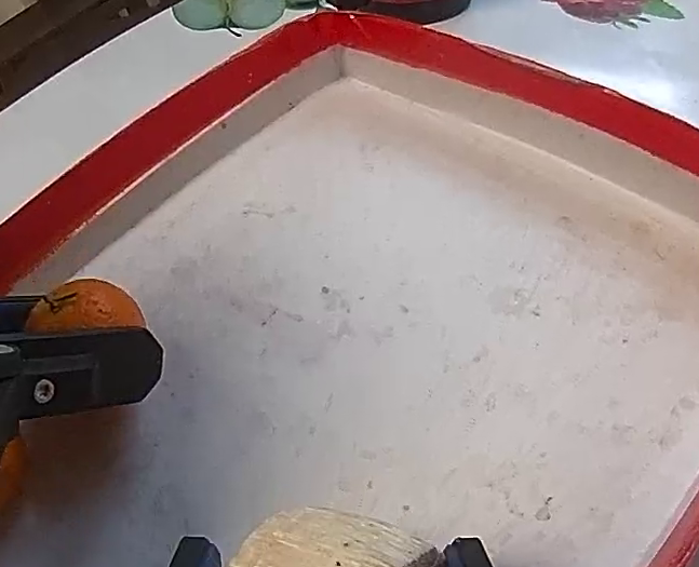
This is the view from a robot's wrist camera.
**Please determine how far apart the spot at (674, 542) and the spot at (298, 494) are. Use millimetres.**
Around 85 mm.

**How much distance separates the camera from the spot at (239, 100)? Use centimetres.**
Around 24.4 cm.

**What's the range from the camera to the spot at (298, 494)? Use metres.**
Around 0.149 m.

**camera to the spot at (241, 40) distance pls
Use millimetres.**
Around 307 mm.

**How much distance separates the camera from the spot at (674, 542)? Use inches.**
Around 4.3 in.

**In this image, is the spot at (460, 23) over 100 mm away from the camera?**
Yep.

